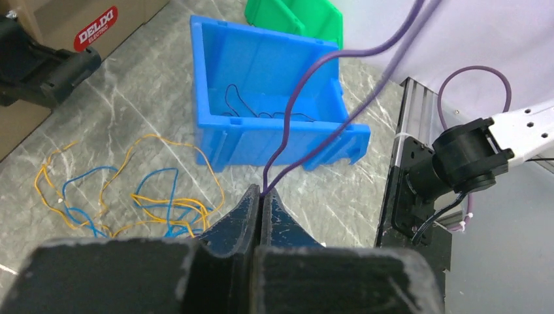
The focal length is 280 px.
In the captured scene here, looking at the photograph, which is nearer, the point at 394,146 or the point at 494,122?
the point at 494,122

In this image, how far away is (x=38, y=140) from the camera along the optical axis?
1.006ft

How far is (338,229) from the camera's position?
39.2 centimetres

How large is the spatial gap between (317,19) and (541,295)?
628mm

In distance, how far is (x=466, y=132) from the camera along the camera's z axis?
371 mm

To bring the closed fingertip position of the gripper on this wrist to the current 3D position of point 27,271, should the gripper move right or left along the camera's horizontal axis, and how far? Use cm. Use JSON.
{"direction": "left", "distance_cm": 2.3}

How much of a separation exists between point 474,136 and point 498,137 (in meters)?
0.025

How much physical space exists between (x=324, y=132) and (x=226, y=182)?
0.140m

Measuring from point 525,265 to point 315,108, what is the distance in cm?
46.4

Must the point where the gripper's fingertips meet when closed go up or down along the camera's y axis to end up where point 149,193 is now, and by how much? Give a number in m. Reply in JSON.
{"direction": "down", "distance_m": 0.022}

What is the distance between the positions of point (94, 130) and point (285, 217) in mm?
326

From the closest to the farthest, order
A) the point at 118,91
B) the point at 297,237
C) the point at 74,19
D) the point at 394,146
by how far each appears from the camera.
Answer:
1. the point at 297,237
2. the point at 74,19
3. the point at 118,91
4. the point at 394,146

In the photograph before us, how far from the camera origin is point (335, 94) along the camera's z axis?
0.443 m

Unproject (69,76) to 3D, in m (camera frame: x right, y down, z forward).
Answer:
(-0.144, -0.057, 0.194)

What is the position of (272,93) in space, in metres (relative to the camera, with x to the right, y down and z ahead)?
(-0.006, -0.106, 0.460)

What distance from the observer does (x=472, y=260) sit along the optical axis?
17.82 inches

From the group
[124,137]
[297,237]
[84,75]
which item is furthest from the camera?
[124,137]

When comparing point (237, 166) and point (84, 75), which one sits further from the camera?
point (237, 166)

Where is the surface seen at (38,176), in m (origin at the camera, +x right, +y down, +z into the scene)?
(-0.248, 0.019, 0.290)

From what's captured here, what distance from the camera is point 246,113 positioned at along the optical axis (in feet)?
1.393

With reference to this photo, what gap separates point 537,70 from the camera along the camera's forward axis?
53.8cm

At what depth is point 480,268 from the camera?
0.451 metres

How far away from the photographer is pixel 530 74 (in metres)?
0.548

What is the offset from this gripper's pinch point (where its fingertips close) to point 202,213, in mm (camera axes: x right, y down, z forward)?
(-82, 47, 185)

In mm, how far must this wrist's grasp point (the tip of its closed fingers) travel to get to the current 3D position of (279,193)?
238

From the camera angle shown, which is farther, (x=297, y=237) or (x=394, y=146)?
(x=394, y=146)

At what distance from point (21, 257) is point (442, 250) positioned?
52.9cm
